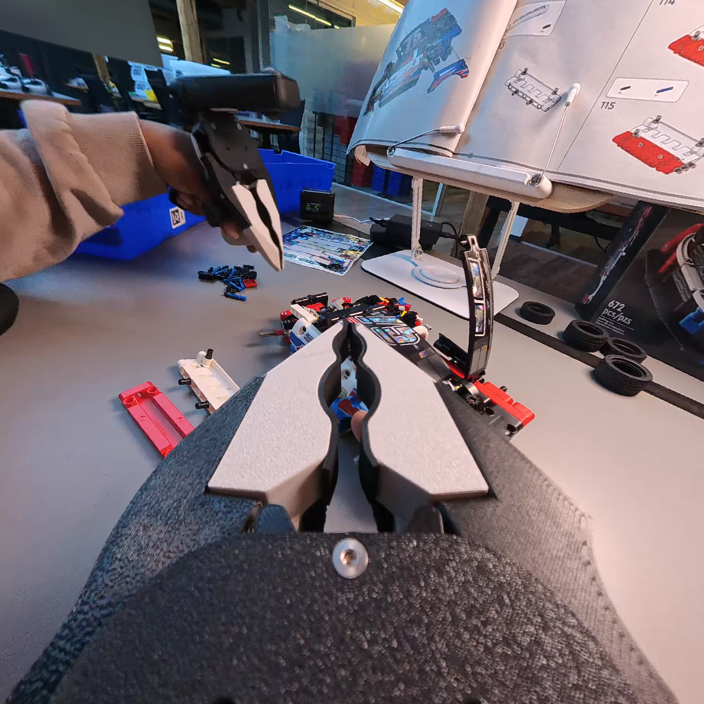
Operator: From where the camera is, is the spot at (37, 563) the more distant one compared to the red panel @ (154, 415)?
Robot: No
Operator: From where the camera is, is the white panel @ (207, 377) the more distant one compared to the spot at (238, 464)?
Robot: Yes
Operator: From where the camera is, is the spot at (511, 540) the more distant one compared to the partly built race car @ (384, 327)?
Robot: No
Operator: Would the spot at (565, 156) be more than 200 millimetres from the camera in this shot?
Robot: Yes
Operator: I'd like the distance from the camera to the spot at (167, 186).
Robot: 32.8 centimetres
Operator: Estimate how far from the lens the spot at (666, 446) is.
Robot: 25.5 centimetres
